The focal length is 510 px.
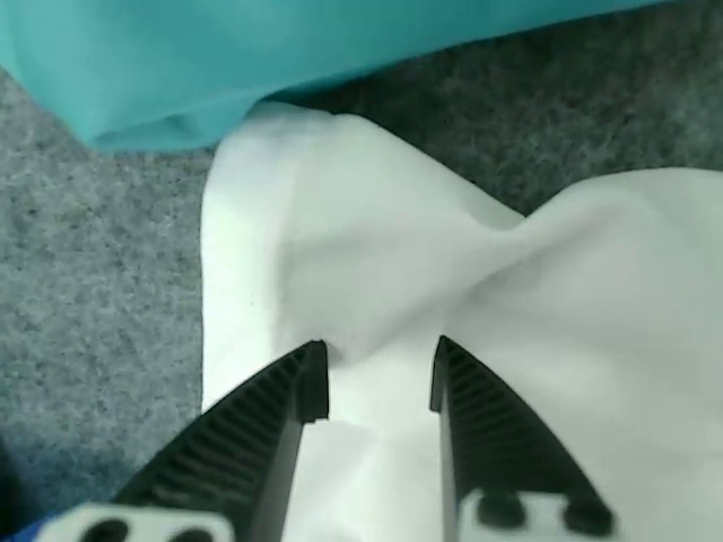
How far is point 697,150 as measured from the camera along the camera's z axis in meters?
0.130

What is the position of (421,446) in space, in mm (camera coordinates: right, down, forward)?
(18, 50, 146)

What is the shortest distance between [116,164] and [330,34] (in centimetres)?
7.3

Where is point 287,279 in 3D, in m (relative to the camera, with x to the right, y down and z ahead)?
(-0.019, 0.002, 0.132)

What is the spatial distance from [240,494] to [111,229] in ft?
0.274

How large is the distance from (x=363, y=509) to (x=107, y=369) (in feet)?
0.279

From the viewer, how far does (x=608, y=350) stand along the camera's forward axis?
13.7 cm

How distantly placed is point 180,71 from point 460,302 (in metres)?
0.085

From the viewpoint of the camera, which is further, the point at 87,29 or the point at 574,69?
the point at 574,69

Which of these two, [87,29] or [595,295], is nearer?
[87,29]

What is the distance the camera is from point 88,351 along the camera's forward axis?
14.4 cm

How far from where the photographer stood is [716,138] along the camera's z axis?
0.129 m

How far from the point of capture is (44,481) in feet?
0.517

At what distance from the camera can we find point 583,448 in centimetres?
14.3

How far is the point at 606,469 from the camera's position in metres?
0.145

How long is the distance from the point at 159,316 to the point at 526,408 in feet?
0.322

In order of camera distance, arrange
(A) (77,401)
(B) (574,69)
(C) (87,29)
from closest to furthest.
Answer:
(C) (87,29), (B) (574,69), (A) (77,401)

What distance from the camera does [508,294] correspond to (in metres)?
0.133

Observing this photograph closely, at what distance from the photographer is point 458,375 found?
11.6cm

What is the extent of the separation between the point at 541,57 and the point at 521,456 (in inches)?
3.61

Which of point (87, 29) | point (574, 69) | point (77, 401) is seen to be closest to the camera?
point (87, 29)

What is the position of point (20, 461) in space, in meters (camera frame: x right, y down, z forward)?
(-0.103, 0.057, 0.155)
